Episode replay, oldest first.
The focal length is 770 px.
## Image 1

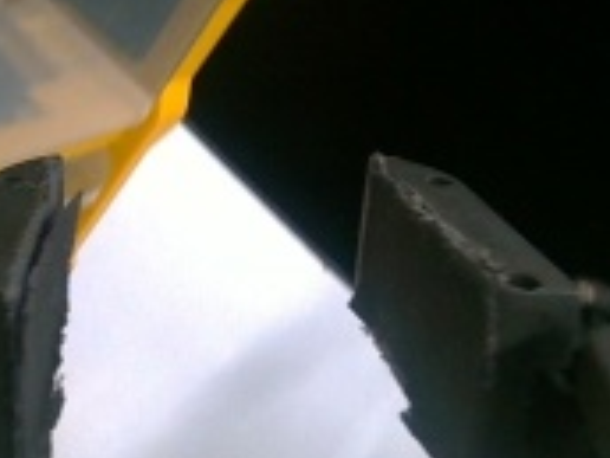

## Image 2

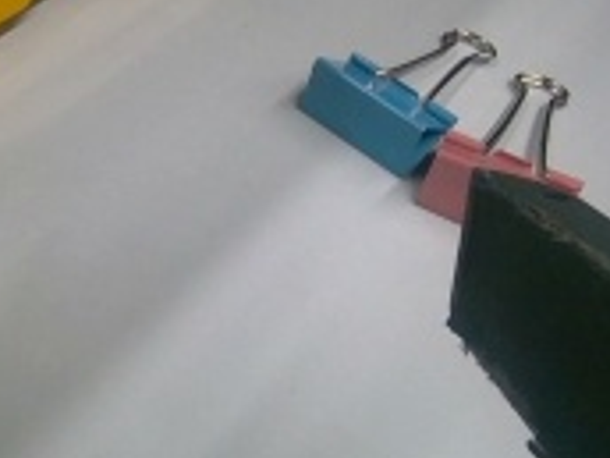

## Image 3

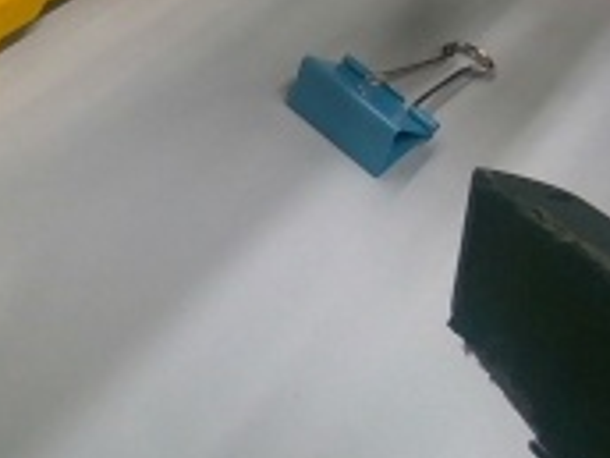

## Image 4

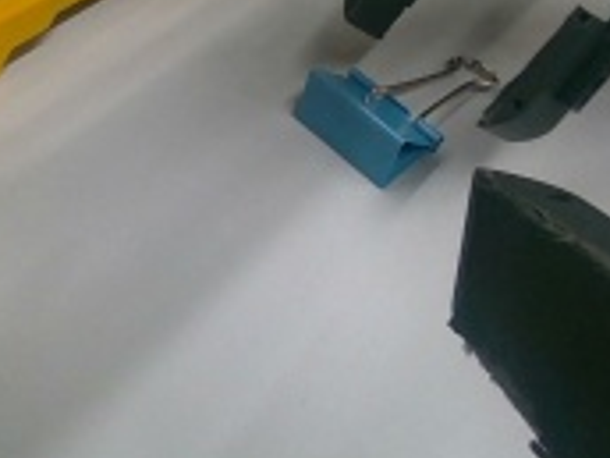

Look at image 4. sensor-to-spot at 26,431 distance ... 187mm
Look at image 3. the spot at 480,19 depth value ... 319mm
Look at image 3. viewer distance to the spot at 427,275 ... 236mm
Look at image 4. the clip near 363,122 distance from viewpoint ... 256mm
